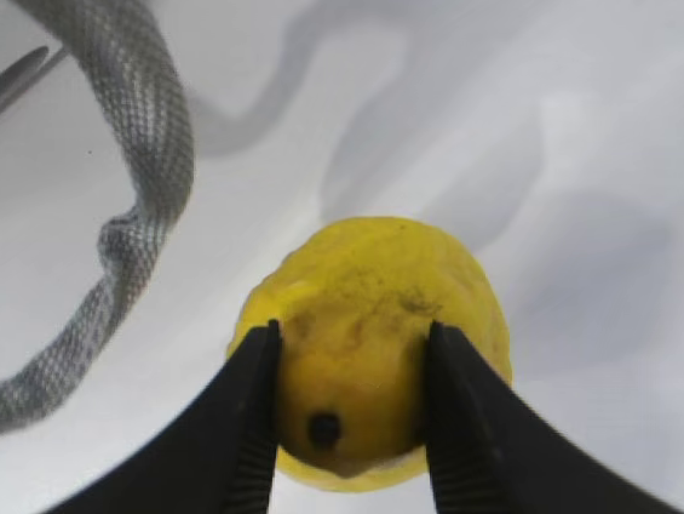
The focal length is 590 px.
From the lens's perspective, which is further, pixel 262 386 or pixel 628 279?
pixel 628 279

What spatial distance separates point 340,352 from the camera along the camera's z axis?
4.12 inches

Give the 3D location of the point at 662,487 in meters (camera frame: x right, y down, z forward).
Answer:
(0.131, 0.094, 0.244)

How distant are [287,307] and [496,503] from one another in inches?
2.35

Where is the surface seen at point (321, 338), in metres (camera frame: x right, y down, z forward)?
(-0.004, 0.015, 0.107)

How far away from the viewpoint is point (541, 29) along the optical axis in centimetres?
21.9

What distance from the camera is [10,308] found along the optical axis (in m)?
0.221

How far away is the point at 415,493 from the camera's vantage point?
23.9 cm

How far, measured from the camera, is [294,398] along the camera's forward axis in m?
0.103

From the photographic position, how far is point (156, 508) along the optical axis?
0.065 m

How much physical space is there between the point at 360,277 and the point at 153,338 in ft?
0.435

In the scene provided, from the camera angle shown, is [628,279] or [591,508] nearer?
[591,508]

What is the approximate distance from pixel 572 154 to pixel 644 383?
0.097m

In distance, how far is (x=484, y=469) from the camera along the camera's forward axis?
0.075m

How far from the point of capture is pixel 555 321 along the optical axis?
233 millimetres

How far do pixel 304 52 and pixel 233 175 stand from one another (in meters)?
0.052

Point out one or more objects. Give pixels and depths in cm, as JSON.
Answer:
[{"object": "pear", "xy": [373, 338], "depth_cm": 10.7}]
